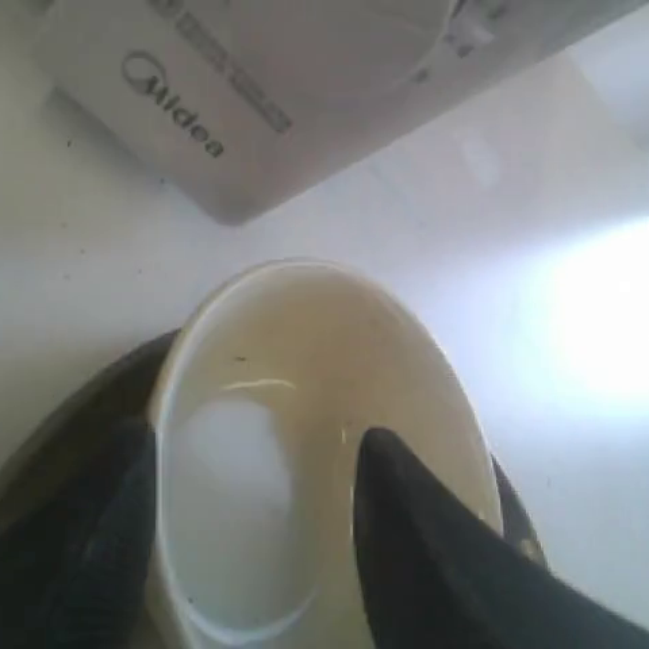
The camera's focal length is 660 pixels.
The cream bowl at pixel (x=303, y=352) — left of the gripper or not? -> no
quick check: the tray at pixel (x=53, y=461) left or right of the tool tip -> left
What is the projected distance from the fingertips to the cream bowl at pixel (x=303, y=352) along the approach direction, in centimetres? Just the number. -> 10.1
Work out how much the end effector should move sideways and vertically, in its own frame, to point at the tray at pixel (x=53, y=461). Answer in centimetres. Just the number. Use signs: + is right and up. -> (-5.3, -2.9)
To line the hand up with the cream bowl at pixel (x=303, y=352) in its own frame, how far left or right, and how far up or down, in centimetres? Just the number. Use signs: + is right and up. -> (1.6, -2.4)
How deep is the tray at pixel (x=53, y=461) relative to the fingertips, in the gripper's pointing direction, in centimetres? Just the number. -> 4.7
